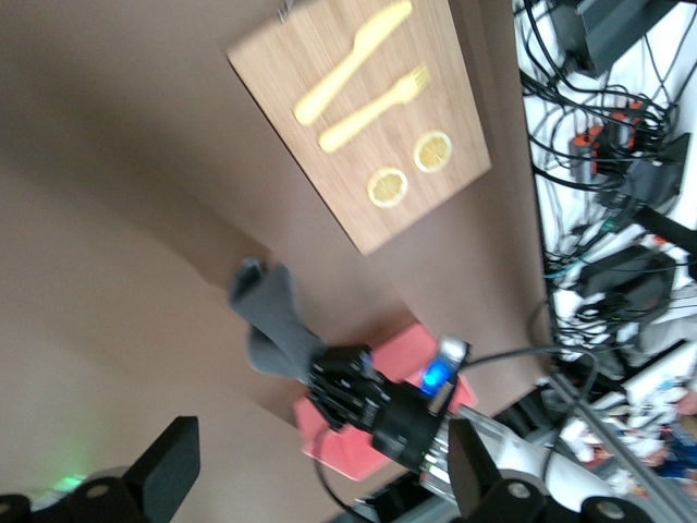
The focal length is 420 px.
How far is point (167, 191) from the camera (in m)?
0.482
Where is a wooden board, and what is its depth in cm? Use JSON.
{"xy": [284, 59], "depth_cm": 43.4}
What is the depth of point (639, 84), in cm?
67.6
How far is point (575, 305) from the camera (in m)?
1.065
